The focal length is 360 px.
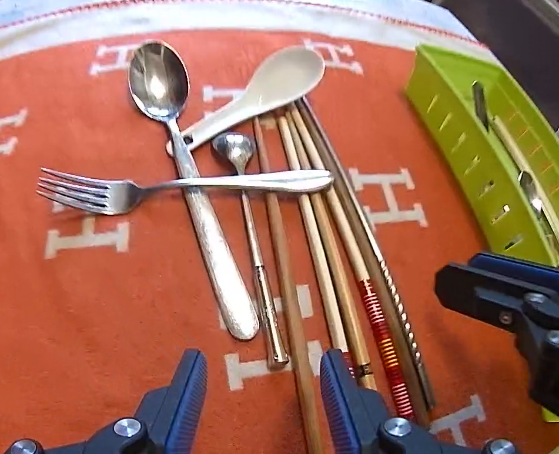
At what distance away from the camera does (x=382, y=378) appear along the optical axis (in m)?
0.16

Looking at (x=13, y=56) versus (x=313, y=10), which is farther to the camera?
(x=313, y=10)

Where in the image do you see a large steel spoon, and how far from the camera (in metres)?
(180,150), 0.198 metres

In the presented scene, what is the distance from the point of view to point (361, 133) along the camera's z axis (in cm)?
24.4

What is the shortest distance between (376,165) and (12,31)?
0.37 meters

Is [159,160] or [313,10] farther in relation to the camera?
[313,10]

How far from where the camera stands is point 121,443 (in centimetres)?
6.3

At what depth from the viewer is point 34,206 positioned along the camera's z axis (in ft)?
0.55

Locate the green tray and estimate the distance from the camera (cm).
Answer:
(451, 120), 23.5 cm

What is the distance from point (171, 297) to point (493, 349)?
185 millimetres

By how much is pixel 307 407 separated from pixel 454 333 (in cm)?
9.6

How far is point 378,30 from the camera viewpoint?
1.126 ft

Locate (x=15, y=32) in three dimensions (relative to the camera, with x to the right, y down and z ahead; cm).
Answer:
(-25.9, -20.5, 25.1)

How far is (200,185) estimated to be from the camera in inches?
7.42

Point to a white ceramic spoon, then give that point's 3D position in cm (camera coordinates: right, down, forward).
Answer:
(268, 85), at (-0.6, -9.6, 23.2)

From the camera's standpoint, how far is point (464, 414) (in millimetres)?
157

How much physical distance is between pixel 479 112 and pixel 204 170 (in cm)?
20.1

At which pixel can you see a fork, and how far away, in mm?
[157,188], 185 mm

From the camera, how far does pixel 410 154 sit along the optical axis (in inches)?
9.63

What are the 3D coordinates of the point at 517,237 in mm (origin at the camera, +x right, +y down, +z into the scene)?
(149, 3, 190)

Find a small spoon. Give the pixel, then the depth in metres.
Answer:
[251,226], 0.185 metres

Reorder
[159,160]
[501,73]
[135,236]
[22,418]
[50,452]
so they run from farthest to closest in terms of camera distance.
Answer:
[501,73], [159,160], [135,236], [22,418], [50,452]
